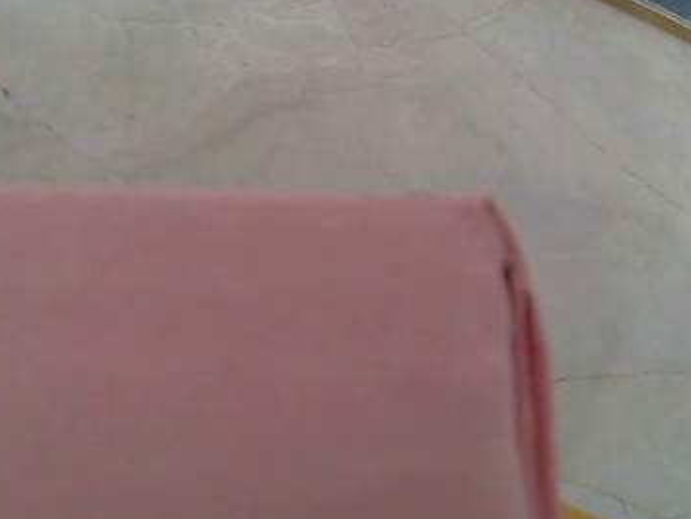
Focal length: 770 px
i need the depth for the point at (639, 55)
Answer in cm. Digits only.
16.9
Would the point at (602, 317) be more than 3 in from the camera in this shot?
Yes
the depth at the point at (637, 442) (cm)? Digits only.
14.0
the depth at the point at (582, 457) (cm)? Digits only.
13.7
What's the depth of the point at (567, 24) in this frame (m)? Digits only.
0.169
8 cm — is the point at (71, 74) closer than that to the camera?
No
